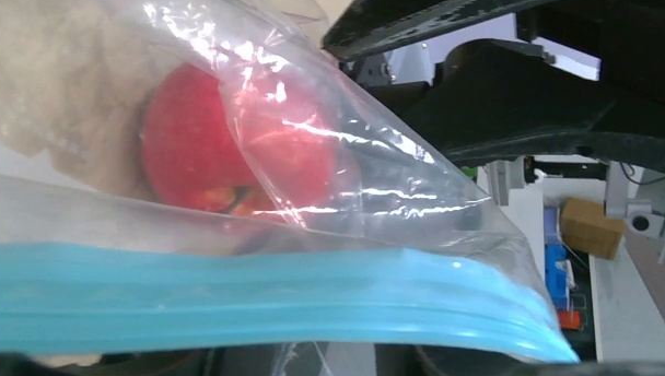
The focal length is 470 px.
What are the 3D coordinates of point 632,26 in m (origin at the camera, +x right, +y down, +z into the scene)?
(0.100, -0.054, 0.152)

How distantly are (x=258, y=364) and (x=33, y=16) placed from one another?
0.458ft

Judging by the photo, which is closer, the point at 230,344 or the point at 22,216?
the point at 230,344

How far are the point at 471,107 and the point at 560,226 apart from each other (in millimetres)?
2828

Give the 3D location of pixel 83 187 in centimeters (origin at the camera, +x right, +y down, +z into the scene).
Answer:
(-9.2, 0.0, 17.8)

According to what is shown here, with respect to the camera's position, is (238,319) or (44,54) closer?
(238,319)

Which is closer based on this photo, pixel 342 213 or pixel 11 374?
pixel 11 374

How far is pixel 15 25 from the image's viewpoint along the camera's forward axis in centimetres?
15.7

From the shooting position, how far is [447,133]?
187mm

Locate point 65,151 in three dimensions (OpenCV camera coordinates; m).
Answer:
(-0.096, -0.013, 0.172)

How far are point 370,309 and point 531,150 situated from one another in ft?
0.39

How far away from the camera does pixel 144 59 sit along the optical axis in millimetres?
206

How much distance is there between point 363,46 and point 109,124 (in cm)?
10.8

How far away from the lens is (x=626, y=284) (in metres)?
2.55

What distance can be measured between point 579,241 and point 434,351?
3.00 metres

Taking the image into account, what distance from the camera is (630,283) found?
2.54 metres

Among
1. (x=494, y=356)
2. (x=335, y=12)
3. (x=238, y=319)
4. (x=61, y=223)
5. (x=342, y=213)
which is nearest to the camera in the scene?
(x=494, y=356)

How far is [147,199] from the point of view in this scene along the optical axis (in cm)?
20.2

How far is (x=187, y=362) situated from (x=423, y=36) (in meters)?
0.12

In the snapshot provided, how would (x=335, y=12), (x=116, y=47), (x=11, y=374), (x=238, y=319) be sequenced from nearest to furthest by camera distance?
(x=11, y=374), (x=238, y=319), (x=116, y=47), (x=335, y=12)

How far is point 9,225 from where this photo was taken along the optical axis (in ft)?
0.50

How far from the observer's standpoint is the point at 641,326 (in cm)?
246.0

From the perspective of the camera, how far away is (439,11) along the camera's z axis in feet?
0.45
